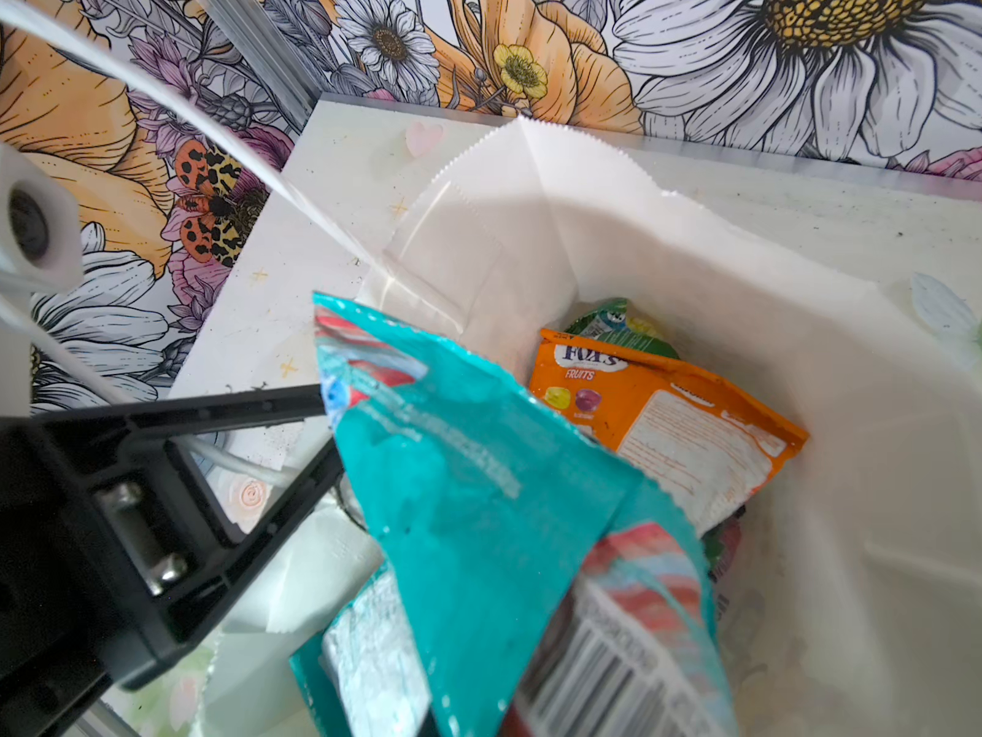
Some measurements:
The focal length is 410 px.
Seen from the wrist camera, the packet at [659, 410] is offset from the fingertips by 2 inches right.
